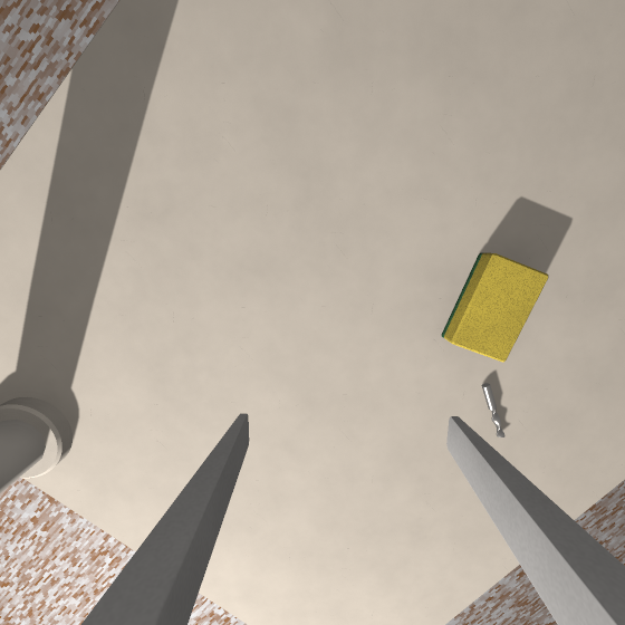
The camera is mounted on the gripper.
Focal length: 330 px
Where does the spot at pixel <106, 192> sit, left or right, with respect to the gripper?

I'm going with left.

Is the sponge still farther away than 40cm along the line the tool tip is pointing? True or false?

false

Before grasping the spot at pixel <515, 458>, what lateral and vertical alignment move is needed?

Move the gripper 23.2cm to the right and 19.7cm down.

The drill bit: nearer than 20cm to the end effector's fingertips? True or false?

false

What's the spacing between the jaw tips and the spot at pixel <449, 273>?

That's about 29.0cm.

